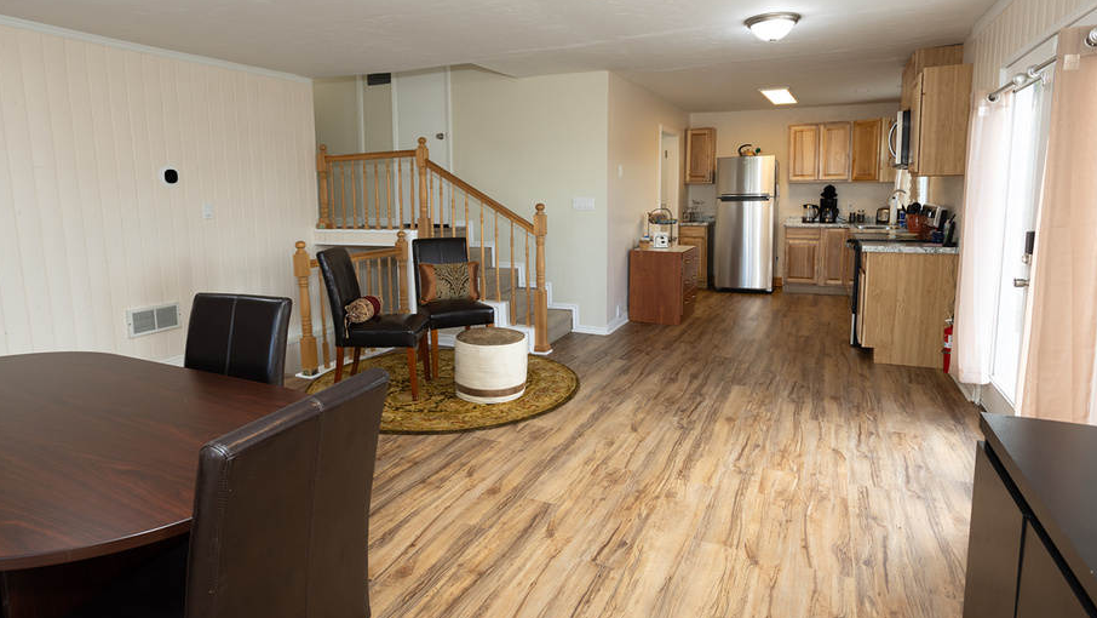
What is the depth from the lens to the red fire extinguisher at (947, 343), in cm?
444.5
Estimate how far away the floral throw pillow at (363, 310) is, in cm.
397.5
